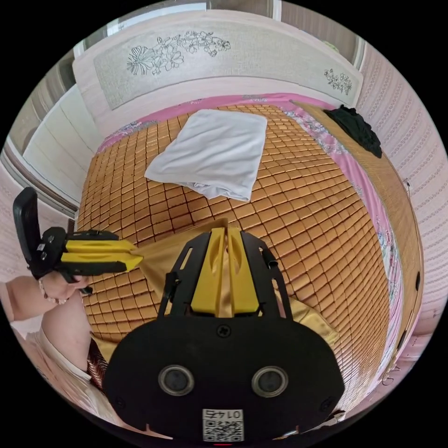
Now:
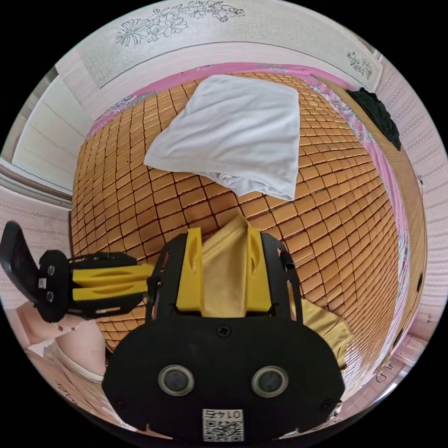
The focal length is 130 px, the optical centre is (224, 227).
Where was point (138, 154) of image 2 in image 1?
[140, 170]
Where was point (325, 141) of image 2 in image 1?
[287, 157]
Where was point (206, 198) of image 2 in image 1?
[186, 201]
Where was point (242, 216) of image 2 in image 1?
[210, 212]
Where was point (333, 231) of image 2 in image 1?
[291, 225]
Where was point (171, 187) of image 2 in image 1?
[162, 194]
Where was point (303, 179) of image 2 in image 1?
[261, 186]
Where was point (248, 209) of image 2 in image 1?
[215, 209]
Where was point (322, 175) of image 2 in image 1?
[279, 182]
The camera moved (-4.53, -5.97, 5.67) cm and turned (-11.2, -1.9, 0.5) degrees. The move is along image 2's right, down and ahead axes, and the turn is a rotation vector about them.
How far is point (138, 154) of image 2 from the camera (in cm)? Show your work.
Same point in image 1: (140, 170)
Lens distortion: too large to triangulate
Depth by eye ≈ 20.9 cm
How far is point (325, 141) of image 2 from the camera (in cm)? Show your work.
Same point in image 1: (287, 157)
Lens distortion: too large to triangulate
Depth by eye ≈ 20.3 cm
